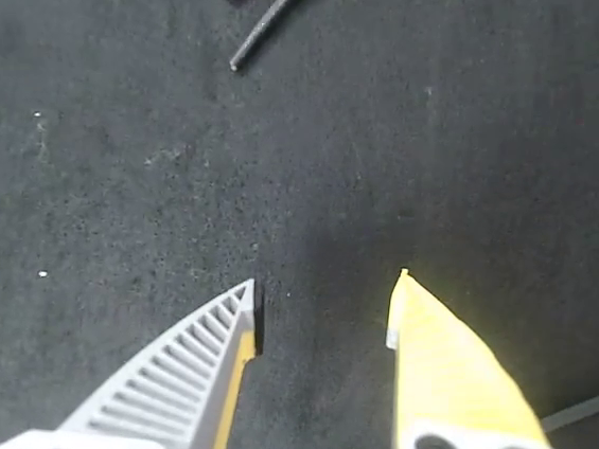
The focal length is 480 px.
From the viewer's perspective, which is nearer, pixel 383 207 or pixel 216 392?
pixel 216 392

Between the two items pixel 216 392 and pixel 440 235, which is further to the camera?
pixel 440 235

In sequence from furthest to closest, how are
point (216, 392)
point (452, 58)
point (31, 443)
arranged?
point (452, 58), point (216, 392), point (31, 443)

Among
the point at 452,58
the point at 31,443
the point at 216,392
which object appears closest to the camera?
the point at 31,443

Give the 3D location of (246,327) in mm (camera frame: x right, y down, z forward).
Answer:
(-13, 24, 114)

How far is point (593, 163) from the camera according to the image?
0.15 meters

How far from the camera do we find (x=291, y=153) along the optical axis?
14.9 cm

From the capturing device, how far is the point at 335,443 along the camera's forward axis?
15.2 centimetres

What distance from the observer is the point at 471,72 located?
0.479 feet

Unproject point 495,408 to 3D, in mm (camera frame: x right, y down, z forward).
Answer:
(34, 32, 85)

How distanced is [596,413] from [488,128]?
0.09m

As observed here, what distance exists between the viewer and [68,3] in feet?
0.49

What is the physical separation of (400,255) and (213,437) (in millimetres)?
82

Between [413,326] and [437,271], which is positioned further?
[437,271]

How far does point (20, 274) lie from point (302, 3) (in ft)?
0.40

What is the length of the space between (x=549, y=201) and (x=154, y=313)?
4.96 inches

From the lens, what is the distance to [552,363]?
0.15m

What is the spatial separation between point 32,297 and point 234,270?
0.218 ft

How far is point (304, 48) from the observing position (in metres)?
0.15

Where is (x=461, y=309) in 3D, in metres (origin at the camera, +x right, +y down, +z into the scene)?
(0.049, 0.026, 0.149)

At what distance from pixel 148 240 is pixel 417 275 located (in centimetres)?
8.4

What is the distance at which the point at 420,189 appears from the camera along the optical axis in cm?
14.8

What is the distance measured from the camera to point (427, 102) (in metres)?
0.15
